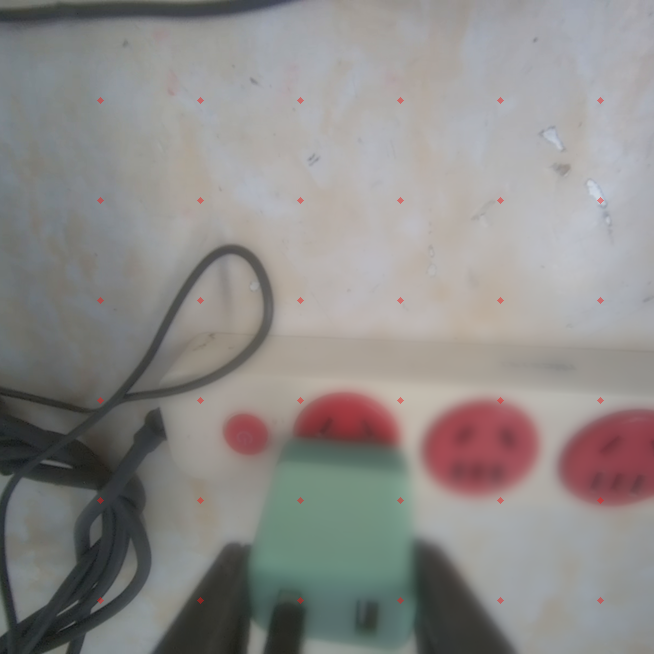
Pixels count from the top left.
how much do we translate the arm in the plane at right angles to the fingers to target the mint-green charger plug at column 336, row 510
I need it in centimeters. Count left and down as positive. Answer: (-0.4, -1.3)
